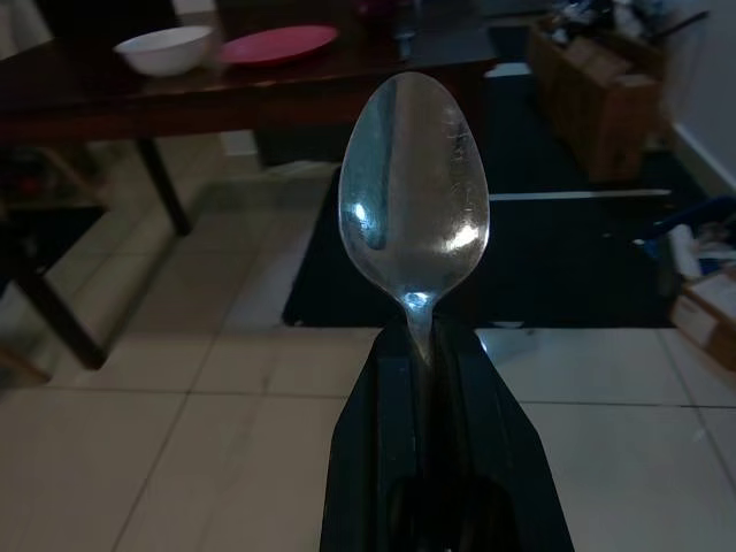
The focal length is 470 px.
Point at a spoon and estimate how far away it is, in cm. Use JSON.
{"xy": [411, 190], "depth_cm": 11.5}
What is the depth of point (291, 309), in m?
1.241
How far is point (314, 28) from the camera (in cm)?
82.9
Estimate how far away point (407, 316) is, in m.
0.099
